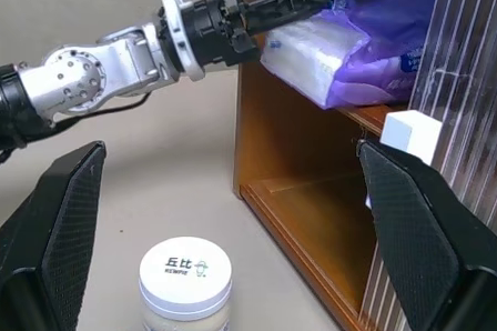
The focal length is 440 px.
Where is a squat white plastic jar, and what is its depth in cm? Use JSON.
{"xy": [186, 270], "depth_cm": 24.2}
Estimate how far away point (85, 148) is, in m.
0.10
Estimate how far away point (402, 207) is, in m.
0.09
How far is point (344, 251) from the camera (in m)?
0.35
